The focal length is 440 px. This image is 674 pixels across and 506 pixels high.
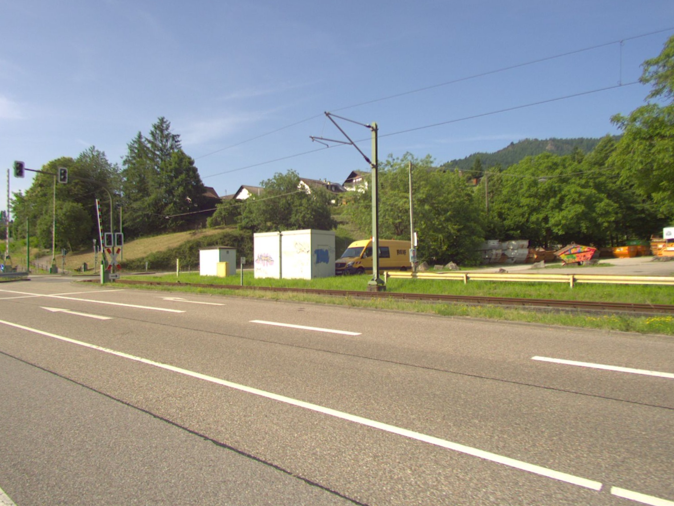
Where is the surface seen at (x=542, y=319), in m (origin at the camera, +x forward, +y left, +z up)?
(9.79, -4.29, -1.37)

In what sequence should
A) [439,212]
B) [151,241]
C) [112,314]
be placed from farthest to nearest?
1. [151,241]
2. [439,212]
3. [112,314]

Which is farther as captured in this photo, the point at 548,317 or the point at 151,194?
the point at 151,194

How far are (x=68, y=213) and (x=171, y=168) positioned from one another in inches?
712

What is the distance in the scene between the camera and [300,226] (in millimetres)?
68026

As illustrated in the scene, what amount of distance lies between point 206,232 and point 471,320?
68.8 metres

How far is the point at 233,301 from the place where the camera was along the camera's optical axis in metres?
15.7

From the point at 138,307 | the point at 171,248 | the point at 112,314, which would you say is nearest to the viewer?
the point at 112,314

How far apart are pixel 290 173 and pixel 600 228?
45978 mm

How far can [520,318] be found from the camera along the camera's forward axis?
10.00 metres

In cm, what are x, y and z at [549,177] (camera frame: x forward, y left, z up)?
(6163, -2792, 968)

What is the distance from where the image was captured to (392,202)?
45.3 m

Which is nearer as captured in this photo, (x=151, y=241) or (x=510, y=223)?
(x=510, y=223)

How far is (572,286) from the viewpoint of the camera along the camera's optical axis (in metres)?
17.5

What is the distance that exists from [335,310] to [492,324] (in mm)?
4324

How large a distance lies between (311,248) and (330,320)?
1634 centimetres

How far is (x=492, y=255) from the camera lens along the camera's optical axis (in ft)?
171

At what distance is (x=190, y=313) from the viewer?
478 inches

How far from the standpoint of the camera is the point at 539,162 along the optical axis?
62.9 m

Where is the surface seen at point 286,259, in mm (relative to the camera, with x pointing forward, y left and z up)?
(27802, 3222, -385)

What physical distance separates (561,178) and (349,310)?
190ft

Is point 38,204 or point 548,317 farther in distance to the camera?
point 38,204

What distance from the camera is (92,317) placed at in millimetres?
11716
